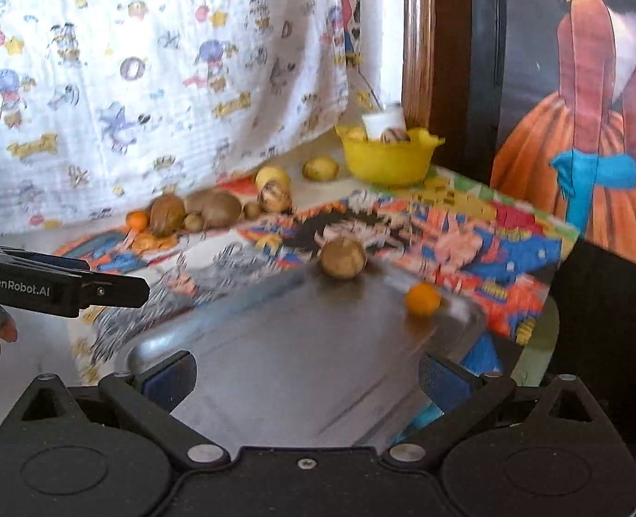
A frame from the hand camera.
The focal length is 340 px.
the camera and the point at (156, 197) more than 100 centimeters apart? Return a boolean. false
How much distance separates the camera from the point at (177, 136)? Its depth is about 44.8 centimeters.
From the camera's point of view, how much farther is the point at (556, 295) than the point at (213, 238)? 36.8 centimeters, approximately.
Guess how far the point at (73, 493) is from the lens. Close to 3.5 centimeters.
